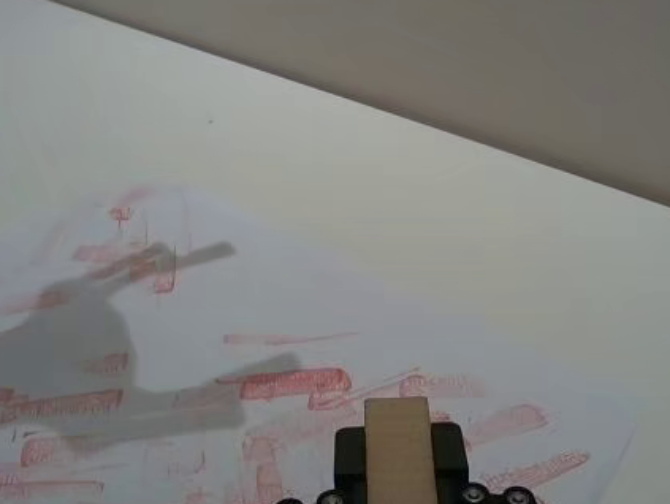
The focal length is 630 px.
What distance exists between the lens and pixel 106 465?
0.689 feet

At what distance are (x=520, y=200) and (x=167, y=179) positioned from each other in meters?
0.201

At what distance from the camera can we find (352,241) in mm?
316

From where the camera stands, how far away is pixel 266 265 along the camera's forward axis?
0.986ft

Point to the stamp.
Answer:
[403, 484]

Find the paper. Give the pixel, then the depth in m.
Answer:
(114, 379), 0.241 m

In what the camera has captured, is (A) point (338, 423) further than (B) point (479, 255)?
No

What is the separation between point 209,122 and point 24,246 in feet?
0.505

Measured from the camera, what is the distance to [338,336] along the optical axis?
26.0cm

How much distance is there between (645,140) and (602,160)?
2.8 centimetres

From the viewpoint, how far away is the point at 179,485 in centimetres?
20.3

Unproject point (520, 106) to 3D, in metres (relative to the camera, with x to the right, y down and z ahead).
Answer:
(0.113, -0.088, 0.375)

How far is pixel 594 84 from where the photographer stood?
33.9 cm

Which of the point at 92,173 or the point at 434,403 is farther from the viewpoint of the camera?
the point at 92,173

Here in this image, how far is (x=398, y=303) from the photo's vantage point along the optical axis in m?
0.277

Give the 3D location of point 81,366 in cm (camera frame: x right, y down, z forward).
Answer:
(-9.8, 4.5, 24.7)

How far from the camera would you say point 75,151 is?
0.394m

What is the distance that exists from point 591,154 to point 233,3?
0.971 feet
